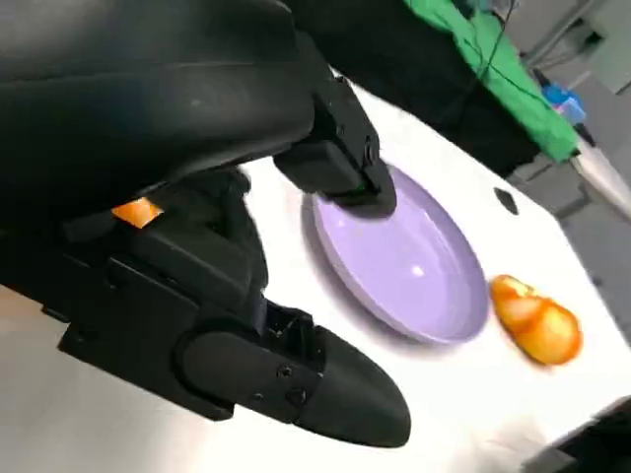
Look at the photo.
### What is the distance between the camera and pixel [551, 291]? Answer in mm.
558

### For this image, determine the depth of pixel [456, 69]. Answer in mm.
807

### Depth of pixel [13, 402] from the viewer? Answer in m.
0.154

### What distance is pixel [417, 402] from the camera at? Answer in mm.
279

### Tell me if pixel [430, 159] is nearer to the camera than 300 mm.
No.

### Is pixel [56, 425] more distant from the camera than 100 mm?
Yes.

